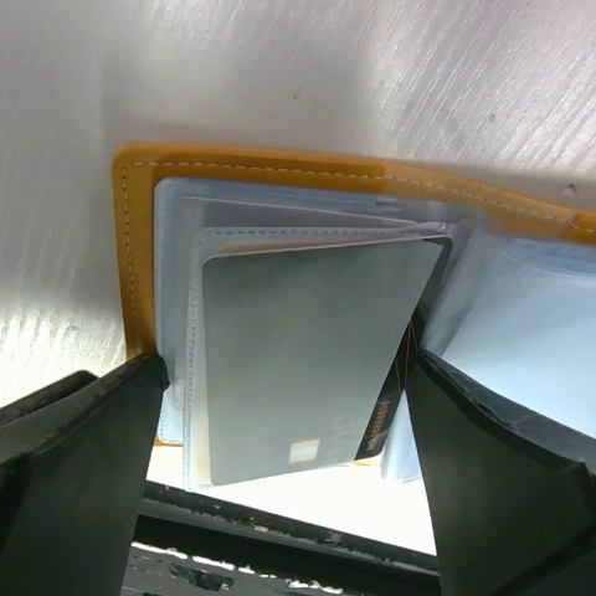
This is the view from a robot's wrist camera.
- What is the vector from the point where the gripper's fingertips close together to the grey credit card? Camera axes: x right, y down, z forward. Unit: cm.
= 0.7, -1.4, -1.9
